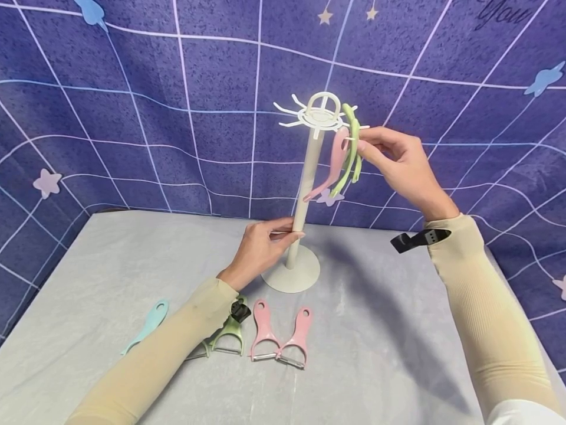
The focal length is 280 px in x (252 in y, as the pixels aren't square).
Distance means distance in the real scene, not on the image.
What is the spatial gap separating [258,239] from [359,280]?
28.5 centimetres

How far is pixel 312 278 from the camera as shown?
0.61 m

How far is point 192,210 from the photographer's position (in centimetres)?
69.0

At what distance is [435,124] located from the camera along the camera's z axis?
435 millimetres

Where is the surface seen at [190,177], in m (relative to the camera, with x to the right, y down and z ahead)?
(-0.201, -0.084, 0.609)

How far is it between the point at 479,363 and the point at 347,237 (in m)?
0.39

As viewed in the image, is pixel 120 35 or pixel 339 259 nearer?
pixel 120 35

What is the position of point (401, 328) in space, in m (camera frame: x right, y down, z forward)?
(0.234, 0.254, 0.554)

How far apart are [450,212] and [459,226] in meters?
0.02

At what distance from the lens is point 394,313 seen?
0.58 m

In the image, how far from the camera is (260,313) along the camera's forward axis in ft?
1.80

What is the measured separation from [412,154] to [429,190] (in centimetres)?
5.7

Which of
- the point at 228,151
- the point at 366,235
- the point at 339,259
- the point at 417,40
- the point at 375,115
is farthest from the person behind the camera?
the point at 366,235

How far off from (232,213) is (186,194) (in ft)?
0.38

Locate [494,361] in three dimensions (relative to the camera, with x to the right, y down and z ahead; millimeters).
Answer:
(253, 198, 337)

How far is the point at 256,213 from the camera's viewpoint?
68.1 centimetres

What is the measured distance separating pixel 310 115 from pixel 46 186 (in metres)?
0.57

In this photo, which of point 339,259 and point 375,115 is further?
point 339,259

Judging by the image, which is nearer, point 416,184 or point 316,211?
point 416,184

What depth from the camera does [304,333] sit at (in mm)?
525

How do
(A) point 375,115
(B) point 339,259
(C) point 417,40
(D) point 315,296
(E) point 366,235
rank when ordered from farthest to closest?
(E) point 366,235 > (B) point 339,259 > (D) point 315,296 > (A) point 375,115 > (C) point 417,40

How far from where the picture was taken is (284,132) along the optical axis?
1.652ft

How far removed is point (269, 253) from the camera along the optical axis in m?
0.46
